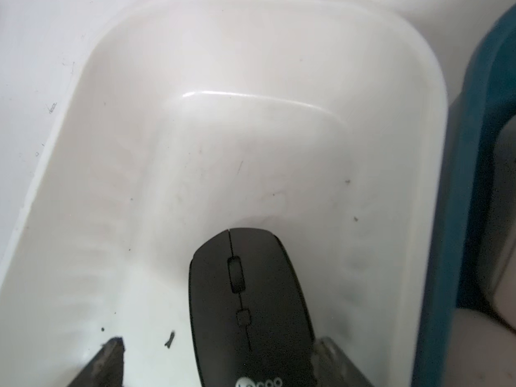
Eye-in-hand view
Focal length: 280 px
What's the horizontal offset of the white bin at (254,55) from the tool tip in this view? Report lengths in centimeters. right: 1.9
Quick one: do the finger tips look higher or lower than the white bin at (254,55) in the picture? lower
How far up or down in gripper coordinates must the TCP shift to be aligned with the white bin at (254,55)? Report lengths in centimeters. up: 8.3
